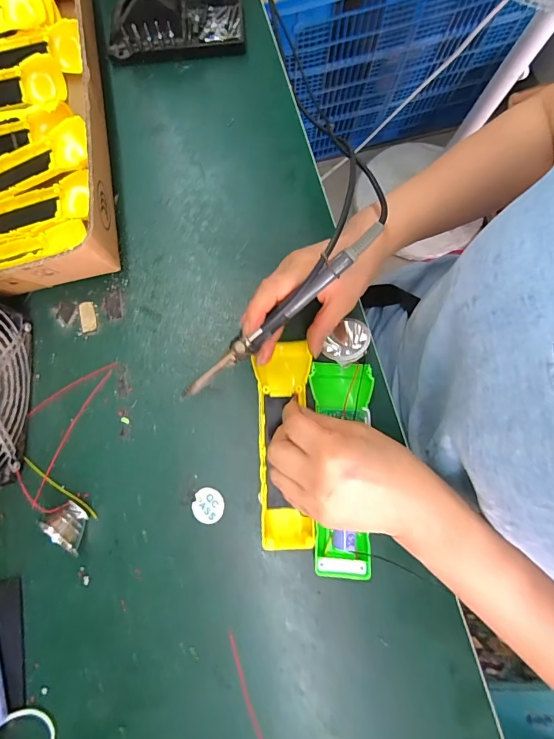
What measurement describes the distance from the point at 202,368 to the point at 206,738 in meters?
0.271

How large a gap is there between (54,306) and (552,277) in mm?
396

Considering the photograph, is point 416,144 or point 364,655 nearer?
point 364,655

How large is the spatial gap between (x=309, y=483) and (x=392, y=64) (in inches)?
39.48

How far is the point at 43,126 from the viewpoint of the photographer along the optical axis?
329mm

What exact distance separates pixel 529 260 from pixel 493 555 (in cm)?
17.8

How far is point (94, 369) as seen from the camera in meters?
0.361

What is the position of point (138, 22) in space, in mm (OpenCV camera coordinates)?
(-150, -378, 336)

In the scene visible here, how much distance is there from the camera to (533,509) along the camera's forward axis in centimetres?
22.2

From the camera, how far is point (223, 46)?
1.238ft

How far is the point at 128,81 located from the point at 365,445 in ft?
1.490

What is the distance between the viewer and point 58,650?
34.9 centimetres

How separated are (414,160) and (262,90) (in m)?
0.904

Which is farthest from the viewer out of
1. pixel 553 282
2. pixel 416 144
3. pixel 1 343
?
pixel 416 144

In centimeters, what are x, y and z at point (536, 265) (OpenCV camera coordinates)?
(13.4, -6.0, 21.0)

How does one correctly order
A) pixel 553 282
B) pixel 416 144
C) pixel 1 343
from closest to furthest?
pixel 553 282 → pixel 1 343 → pixel 416 144

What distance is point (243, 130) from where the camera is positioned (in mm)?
383

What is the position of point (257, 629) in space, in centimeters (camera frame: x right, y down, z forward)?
(-2.1, 19.5, 36.1)

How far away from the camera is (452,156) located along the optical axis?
0.320 m

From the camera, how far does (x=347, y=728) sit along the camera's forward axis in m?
0.356

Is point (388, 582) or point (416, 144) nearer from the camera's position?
point (388, 582)

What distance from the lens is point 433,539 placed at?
0.933 feet
